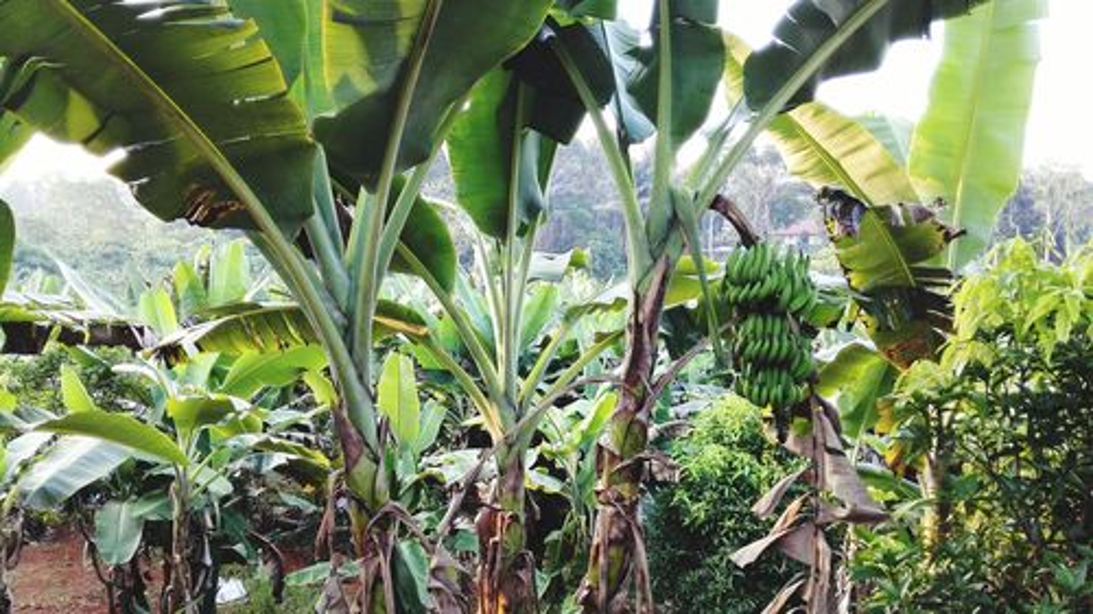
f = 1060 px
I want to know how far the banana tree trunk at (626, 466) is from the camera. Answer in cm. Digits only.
401
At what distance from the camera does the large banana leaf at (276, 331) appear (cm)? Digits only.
490
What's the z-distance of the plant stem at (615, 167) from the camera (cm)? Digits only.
422
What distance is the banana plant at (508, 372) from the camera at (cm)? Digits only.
479
